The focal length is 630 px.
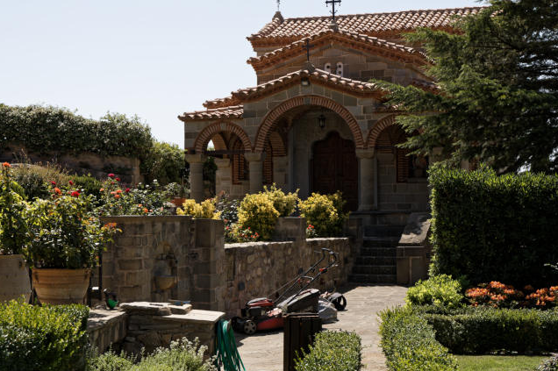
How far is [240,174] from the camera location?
25117mm

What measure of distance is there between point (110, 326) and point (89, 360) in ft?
3.28

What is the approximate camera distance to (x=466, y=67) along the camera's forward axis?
14.4 m

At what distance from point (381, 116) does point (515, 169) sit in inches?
243

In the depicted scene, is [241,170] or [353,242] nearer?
[353,242]

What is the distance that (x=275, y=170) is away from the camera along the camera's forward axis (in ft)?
79.2

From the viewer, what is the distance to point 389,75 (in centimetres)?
2308

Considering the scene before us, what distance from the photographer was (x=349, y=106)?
20793 millimetres

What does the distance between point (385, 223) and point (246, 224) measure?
6499mm

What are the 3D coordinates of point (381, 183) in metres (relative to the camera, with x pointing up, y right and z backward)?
(0.06, 3.72, -22.95)

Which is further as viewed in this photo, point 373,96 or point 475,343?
point 373,96

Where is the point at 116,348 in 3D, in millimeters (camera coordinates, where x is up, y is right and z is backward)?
(-1900, -1893, -7426)

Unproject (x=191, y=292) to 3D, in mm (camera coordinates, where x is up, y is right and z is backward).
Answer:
(-1853, -1510, -11016)

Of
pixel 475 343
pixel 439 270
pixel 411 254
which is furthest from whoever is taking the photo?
pixel 411 254

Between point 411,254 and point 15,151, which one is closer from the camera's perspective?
point 411,254

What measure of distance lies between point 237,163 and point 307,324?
17352mm

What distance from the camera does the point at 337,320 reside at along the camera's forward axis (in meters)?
12.6

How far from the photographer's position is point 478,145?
1559cm

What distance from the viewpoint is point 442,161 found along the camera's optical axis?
52.6 ft

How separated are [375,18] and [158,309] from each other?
2232cm

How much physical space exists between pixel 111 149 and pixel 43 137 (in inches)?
111

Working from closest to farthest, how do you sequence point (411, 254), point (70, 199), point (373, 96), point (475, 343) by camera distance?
point (70, 199), point (475, 343), point (411, 254), point (373, 96)

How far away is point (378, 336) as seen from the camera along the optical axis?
36.2ft
